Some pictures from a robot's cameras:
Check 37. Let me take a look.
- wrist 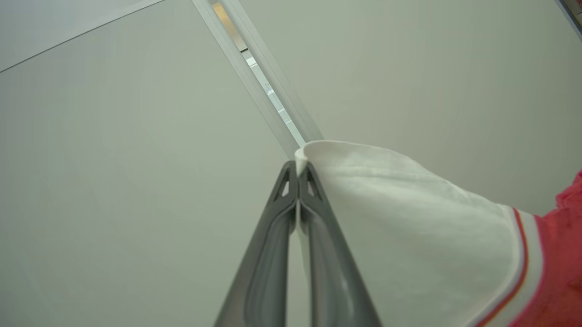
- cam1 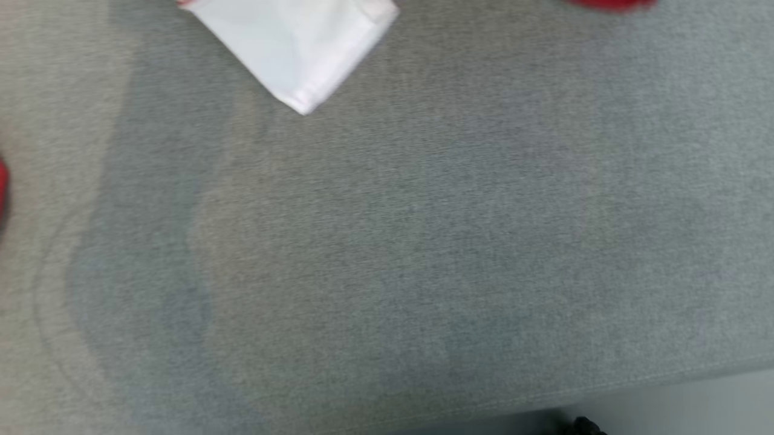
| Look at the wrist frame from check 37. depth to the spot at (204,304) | 39 cm |
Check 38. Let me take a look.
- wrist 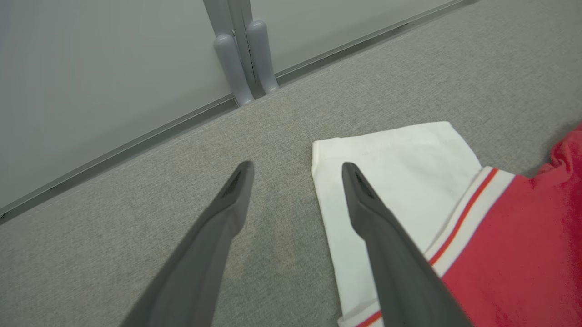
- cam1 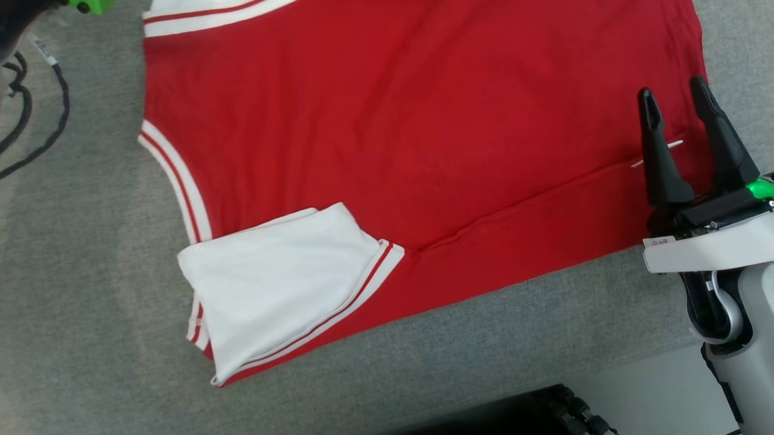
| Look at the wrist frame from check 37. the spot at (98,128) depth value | 42 cm |
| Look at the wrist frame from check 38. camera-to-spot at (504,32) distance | 25 cm |
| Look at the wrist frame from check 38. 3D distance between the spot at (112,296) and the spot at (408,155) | 23 cm |
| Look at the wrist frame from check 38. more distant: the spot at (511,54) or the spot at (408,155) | the spot at (511,54) |
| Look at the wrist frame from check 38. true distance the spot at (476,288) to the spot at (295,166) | 15 cm |
